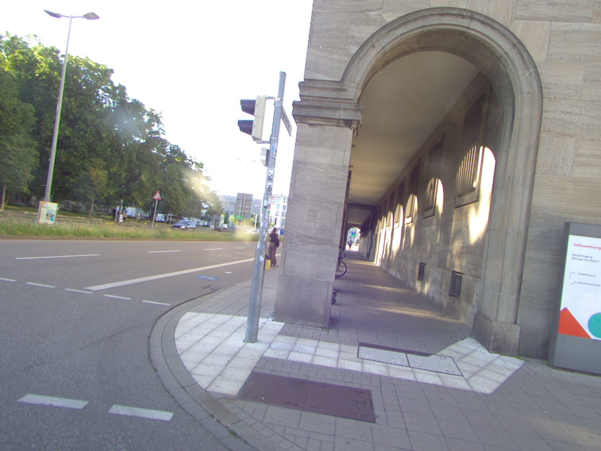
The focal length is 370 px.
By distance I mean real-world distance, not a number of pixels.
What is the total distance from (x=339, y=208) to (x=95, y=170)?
4226cm

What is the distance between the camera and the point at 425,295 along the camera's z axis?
1080 centimetres

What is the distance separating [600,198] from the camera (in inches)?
216

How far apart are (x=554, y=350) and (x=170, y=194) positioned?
7159 centimetres

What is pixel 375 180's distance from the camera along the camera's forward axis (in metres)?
23.1

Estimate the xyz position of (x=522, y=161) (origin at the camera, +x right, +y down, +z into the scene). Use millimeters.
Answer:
(3283, -901, 5619)

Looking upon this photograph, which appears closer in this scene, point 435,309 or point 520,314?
point 520,314

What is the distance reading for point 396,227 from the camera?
1900 centimetres

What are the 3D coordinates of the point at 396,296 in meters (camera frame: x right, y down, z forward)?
(2.60, 1.88, 10.16)

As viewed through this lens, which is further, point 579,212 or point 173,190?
point 173,190

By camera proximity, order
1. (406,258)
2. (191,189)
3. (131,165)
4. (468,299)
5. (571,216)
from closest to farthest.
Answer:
(571,216) → (468,299) → (406,258) → (131,165) → (191,189)

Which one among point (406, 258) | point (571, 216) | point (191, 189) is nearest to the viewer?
point (571, 216)

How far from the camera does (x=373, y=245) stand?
33404 mm

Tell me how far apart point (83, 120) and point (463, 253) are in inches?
1731

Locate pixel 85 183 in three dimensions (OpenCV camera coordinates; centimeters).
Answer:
(-2363, -440, 4005)

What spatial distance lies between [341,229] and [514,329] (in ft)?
9.38

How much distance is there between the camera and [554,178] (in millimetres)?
5569

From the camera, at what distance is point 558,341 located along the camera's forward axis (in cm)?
510

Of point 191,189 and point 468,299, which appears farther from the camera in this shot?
point 191,189

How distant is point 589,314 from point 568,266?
0.67m

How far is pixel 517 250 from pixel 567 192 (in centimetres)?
107

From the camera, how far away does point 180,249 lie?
18187mm

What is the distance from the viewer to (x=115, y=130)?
1926 inches
